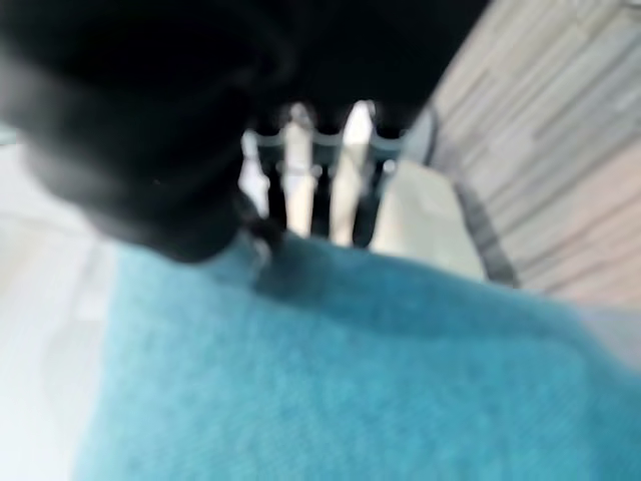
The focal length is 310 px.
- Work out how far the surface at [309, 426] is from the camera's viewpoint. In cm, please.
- Roughly 7.3 centimeters.
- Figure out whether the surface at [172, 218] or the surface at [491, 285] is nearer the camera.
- The surface at [172, 218].
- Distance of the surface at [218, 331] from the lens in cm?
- Roughly 8.5 centimeters.
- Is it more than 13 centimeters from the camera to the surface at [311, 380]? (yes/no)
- No.
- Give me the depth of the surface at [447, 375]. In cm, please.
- Roughly 7.7 centimeters.
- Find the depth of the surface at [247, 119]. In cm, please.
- Roughly 6.4 centimeters.
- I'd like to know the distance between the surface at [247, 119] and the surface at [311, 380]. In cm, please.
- Roughly 6.1 centimeters.
